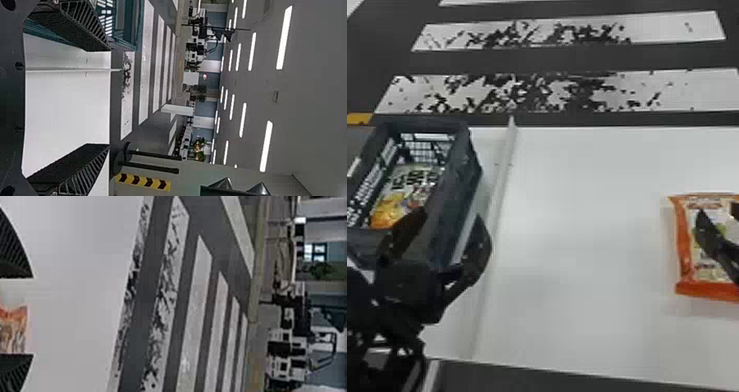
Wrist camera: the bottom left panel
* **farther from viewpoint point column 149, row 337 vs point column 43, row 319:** Point column 149, row 337.
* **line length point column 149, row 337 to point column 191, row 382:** 121 cm.
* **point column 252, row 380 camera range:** 686 cm.
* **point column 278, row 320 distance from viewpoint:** 678 cm.
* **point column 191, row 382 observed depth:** 343 cm.
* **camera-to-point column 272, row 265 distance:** 845 cm.
